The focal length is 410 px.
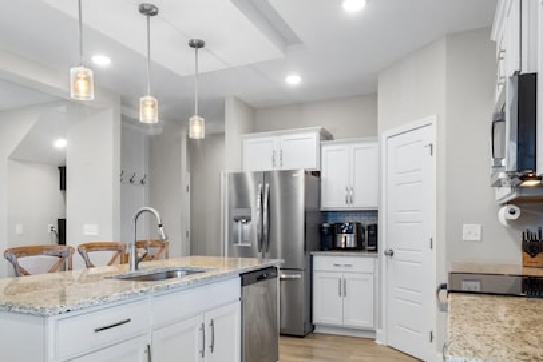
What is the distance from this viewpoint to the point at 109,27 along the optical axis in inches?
120

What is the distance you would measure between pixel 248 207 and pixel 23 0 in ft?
8.70

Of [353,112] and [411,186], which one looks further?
[353,112]

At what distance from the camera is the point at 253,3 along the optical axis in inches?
120

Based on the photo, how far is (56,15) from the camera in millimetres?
2992

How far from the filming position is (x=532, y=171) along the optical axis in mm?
1666

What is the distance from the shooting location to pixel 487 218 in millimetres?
3144

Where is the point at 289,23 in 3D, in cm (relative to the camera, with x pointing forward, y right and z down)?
(326, 14, -119)

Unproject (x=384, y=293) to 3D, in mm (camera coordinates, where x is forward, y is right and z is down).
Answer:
(3902, 1093, 1093)

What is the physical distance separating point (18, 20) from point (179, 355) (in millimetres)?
2656

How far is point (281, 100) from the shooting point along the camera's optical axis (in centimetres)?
517

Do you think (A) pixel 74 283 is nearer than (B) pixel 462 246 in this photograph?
Yes

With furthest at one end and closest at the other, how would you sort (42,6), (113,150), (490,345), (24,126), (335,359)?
(24,126), (113,150), (335,359), (42,6), (490,345)

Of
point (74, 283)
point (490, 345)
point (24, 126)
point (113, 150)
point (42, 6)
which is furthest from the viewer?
point (24, 126)

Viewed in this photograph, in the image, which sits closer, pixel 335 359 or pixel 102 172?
pixel 335 359

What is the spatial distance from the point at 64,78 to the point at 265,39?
2.16 metres

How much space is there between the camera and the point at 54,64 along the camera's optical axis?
12.9 ft

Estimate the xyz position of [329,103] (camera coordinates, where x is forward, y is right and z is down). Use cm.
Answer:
(516, 71, -93)

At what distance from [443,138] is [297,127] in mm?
2196

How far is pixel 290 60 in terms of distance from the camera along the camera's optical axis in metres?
3.93

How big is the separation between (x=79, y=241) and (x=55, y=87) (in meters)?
1.70

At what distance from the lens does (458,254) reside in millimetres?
3193

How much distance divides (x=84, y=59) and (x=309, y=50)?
6.61ft
